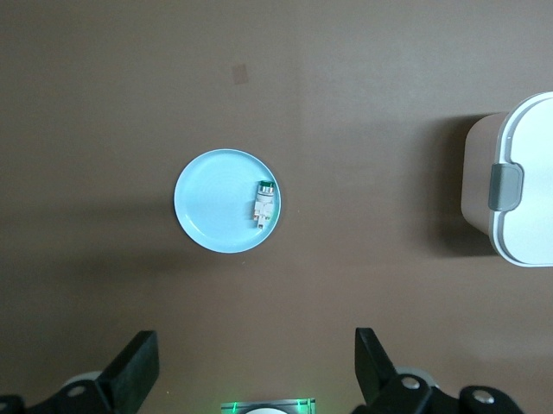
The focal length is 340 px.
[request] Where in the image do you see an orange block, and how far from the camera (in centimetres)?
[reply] Not in frame.
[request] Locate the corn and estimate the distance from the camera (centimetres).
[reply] Not in view.
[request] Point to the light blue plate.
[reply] (212, 203)
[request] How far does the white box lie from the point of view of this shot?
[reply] 44.3 cm.
